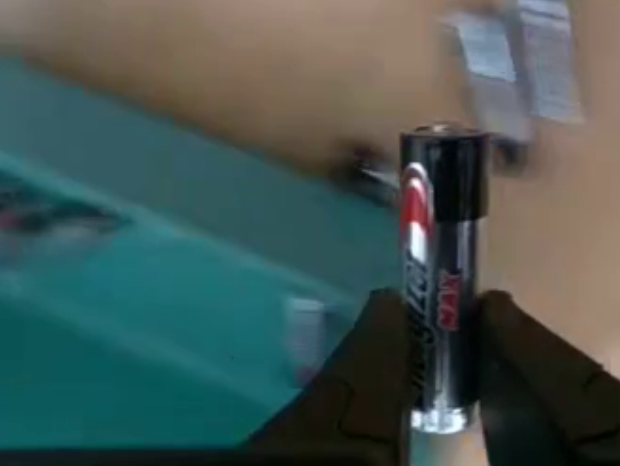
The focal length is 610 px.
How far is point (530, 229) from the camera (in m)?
0.181
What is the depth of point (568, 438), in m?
0.060
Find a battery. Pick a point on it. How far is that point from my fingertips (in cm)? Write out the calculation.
Where the fingertips would meet: at (446, 328), depth ≈ 11.0 cm
Battery: at (445, 149), depth ≈ 8.5 cm
Forward = object depth - fingertip depth = 8.5 - 11.0 = -2.5 cm
Right of the fingertips ≈ -0.2 cm
Down from the fingertips ≈ -2.9 cm
Total distance = √(forward² + right² + down²) = √((-2.5)² + (-0.2)² + (-2.9)²) = 3.8 cm
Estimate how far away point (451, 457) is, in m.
0.270
